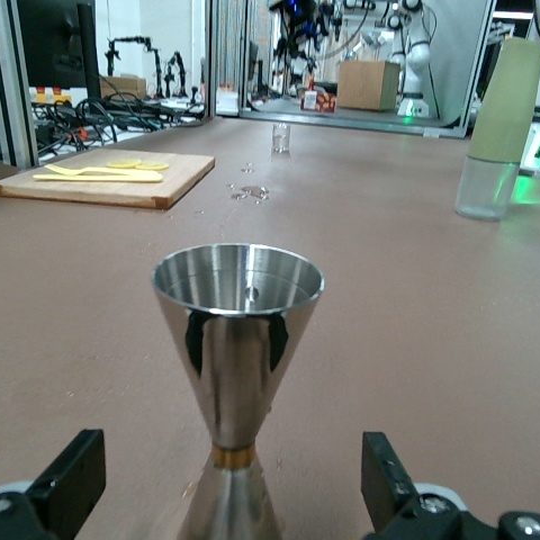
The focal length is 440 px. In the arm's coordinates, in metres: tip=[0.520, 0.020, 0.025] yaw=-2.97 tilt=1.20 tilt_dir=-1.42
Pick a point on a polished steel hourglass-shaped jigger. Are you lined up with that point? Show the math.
Polished steel hourglass-shaped jigger: pixel (235, 383)
Spot straight below the gripper: (235, 439)
Error right in the picture ≈ 0.000 m
Error up in the picture ≈ -0.028 m (measured in the arm's xy plane; from this camera angle, the point appears above the landing spot)
Picture right, in the arm's axes = (cos(yaw), sin(yaw)) = (cos(-2.97), sin(-2.97)) = (-0.985, -0.171)
Picture up, in the arm's axes = (-sin(yaw), cos(yaw)) = (0.171, -0.985)
Move = error right × picture right + error up × picture up = 0.000 × (-0.985, -0.171) + (-0.028) × (0.171, -0.985) = (-0.005, 0.028) m
New position = tip + move = (0.520, 0.020) + (-0.005, 0.028) = (0.515, 0.048) m
Distance to move = √((-0.005)² + 0.028²) = 0.028 m
Lined up (within 0.02 m)? 0.028 ≥ 0.02, so no
